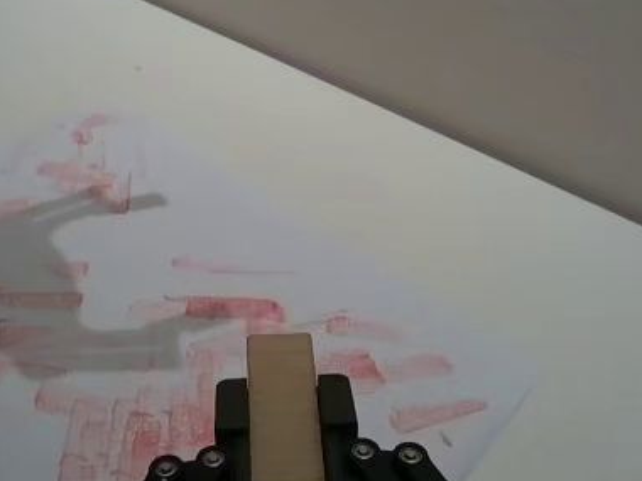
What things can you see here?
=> I can see a black gripper, a tan block, a pale sheet with red smears, and a white tabletop.
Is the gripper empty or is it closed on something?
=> The gripper is closed on a tan block.
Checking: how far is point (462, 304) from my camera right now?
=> 32 centimeters.
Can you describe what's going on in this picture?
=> A black gripper is holding a tan, wood-like block over a white surface. Beneath it is a pale sheet covered in streaky red marks, with a grey shadow falling across the left side.
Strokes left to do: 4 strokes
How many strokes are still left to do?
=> There are 4 strokes left to do.
